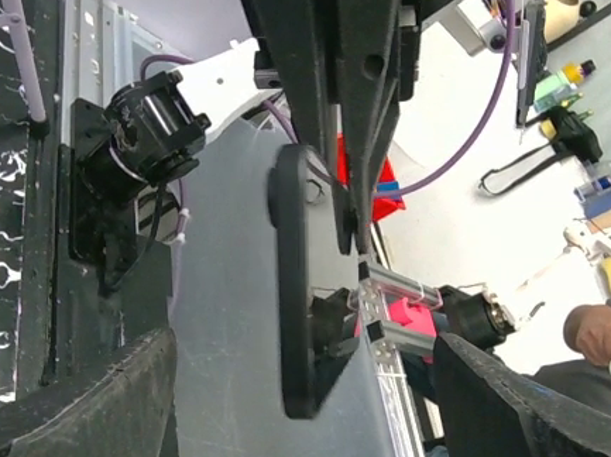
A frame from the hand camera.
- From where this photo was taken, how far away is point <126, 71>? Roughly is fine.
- 710 millimetres.
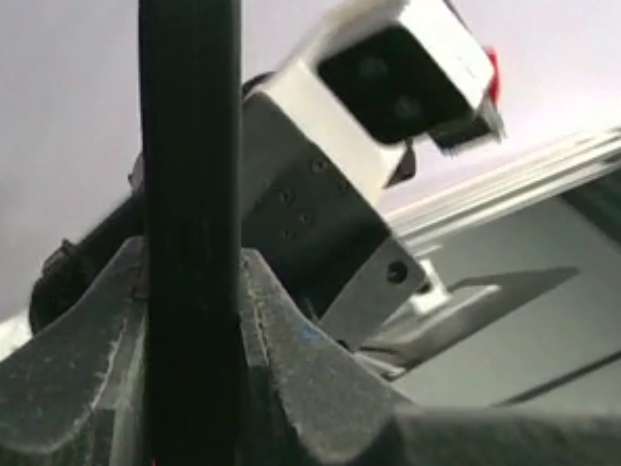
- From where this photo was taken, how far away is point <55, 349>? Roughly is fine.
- 92 millimetres.
